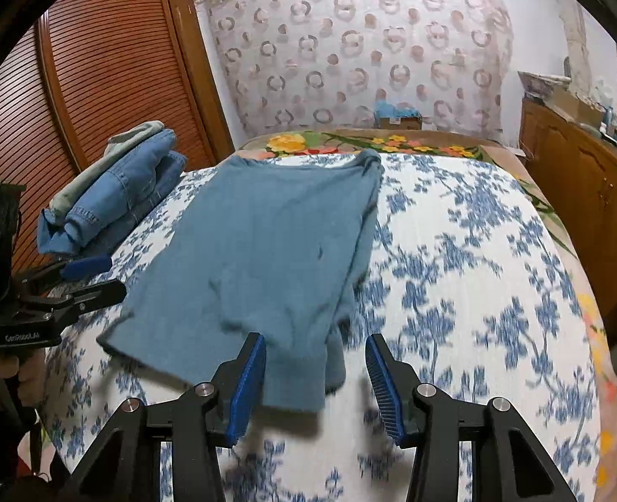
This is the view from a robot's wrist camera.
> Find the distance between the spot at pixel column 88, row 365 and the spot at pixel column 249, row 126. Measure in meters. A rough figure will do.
2.35 meters
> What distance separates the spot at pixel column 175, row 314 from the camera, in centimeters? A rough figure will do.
19 centimeters
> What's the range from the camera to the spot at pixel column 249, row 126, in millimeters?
2173 millimeters
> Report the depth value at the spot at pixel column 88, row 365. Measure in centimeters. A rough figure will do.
18 centimeters
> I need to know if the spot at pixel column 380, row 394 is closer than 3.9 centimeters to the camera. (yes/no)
no
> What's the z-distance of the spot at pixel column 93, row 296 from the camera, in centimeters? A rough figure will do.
15 centimeters
